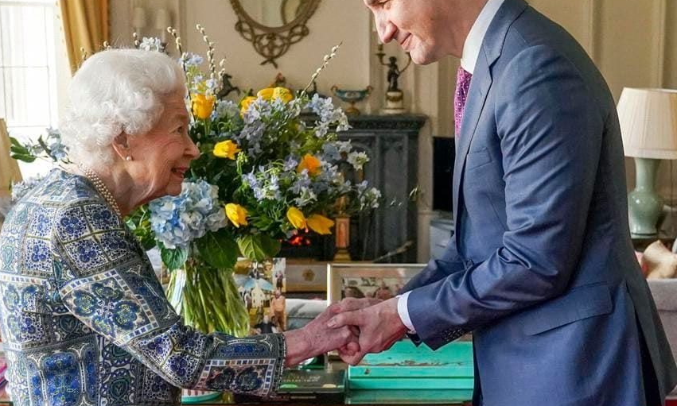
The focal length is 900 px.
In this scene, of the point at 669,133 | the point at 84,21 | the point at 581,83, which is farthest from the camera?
the point at 84,21

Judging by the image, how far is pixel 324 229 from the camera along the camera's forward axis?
2092 mm

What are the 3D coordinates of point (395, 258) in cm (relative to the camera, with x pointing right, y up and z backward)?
(45, -43, -702)

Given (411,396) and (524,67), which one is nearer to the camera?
(524,67)

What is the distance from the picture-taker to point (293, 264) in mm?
6761

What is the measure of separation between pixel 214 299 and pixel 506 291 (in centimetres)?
89

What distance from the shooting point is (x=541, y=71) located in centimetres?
152

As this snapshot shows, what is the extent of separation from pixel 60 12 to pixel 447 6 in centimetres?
530

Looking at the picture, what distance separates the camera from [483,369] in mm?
1732

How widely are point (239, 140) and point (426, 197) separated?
5116mm

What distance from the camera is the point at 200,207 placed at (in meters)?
2.02

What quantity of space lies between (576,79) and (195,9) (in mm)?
5745

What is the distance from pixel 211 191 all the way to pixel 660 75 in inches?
239

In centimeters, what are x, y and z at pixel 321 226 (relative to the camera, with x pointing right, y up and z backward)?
(-4, -6, -211)

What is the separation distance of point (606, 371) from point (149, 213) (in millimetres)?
1087

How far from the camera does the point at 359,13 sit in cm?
700

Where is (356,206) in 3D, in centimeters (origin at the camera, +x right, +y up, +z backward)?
(5, -1, -229)

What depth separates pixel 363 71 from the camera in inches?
277

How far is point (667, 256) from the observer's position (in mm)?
4480

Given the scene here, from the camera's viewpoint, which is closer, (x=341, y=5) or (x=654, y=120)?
(x=654, y=120)

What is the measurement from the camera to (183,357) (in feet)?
5.09

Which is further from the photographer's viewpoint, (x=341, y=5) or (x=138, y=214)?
(x=341, y=5)

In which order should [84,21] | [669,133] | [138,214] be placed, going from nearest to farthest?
[138,214]
[669,133]
[84,21]
